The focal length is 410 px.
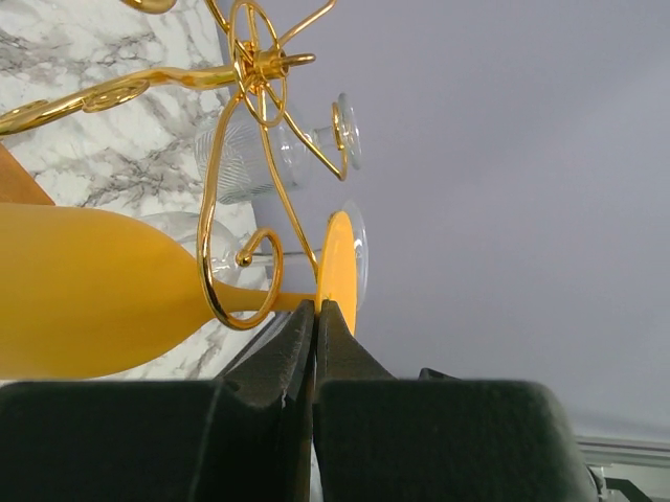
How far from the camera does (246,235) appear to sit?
78.1 cm

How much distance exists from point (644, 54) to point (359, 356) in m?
0.722

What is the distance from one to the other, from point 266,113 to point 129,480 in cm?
19.4

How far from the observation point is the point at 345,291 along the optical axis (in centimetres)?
18.0

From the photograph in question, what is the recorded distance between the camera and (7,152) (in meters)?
0.365

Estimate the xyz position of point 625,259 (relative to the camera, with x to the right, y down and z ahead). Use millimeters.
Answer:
(480, 6, 679)

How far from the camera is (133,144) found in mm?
529

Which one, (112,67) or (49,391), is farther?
(112,67)

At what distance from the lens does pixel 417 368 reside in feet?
2.848

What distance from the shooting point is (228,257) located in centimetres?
28.2

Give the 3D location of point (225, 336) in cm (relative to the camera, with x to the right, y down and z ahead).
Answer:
(-19.3, 13.7, 70.2)

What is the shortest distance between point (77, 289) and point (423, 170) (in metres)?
0.669

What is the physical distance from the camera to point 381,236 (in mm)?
797

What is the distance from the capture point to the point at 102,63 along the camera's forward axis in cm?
49.0

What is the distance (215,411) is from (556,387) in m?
0.907

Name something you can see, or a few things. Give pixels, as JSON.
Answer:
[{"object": "wine glass rack", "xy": [210, 196]}]

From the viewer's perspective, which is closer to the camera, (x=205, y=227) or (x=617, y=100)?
(x=205, y=227)

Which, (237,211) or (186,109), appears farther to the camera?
(237,211)
